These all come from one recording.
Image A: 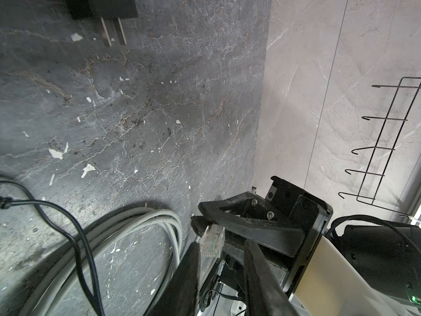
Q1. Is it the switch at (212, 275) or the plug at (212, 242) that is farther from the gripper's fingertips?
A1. switch

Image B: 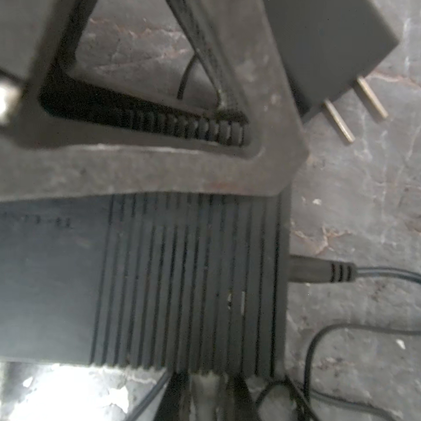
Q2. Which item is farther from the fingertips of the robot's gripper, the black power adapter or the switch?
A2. black power adapter

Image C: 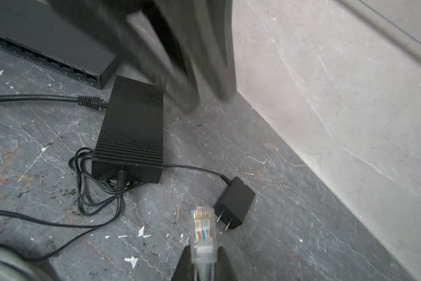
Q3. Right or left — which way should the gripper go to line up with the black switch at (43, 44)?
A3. left

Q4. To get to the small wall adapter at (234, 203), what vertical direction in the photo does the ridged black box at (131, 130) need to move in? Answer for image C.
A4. down

